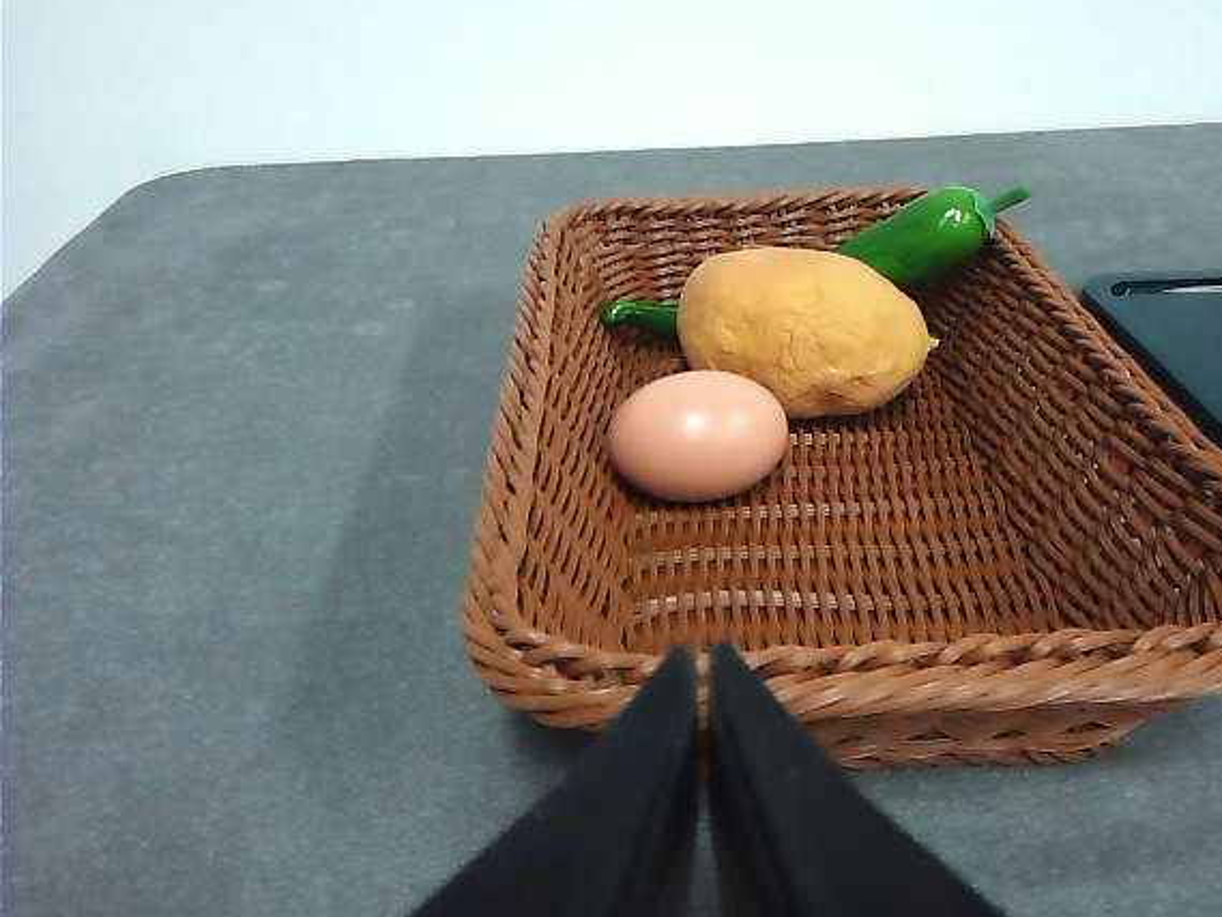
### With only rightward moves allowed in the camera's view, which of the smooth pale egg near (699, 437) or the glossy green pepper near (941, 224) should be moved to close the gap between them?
The smooth pale egg

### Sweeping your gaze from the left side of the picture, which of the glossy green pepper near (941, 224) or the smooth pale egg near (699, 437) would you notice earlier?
The smooth pale egg

